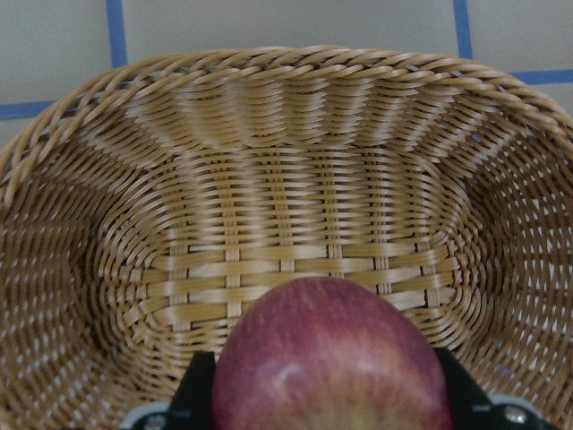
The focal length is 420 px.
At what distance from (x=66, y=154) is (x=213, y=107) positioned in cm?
7.7

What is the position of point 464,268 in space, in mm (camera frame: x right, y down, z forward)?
(116, 35, 274)

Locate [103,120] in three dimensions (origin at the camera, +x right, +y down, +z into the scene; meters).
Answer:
(-0.090, -0.046, 0.202)

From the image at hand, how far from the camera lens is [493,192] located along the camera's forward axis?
27.3cm

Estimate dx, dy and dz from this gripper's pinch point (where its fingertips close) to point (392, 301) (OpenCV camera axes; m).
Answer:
(0.055, -0.002, 0.107)

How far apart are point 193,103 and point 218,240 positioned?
0.083 meters

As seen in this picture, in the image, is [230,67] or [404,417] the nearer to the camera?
[404,417]

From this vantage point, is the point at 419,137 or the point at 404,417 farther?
the point at 419,137

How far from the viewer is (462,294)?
27.4cm

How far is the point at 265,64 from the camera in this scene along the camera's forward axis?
207 mm

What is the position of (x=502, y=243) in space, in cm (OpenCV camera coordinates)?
(14.4, 1.9, 28.0)

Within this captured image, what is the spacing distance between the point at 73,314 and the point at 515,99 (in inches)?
10.70

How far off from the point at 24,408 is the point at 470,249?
26.9 centimetres

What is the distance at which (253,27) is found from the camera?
0.270 m

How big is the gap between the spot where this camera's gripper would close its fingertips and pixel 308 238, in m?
0.111

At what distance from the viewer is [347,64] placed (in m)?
0.210

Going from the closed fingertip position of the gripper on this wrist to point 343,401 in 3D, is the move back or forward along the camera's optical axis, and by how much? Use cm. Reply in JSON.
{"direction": "back", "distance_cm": 4.3}

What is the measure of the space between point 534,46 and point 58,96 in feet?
1.065

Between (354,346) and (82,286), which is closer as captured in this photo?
(354,346)

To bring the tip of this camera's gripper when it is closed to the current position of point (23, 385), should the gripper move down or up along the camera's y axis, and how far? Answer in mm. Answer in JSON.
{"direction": "down", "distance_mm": 25}

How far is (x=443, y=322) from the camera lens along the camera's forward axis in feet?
0.888

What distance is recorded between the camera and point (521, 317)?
0.863 ft

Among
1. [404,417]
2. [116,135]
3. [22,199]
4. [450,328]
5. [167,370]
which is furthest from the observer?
[450,328]

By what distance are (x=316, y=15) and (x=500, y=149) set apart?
0.144 m

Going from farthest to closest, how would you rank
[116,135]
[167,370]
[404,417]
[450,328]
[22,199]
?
[450,328]
[167,370]
[116,135]
[22,199]
[404,417]

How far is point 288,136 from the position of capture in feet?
0.849

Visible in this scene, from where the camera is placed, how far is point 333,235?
0.264 meters
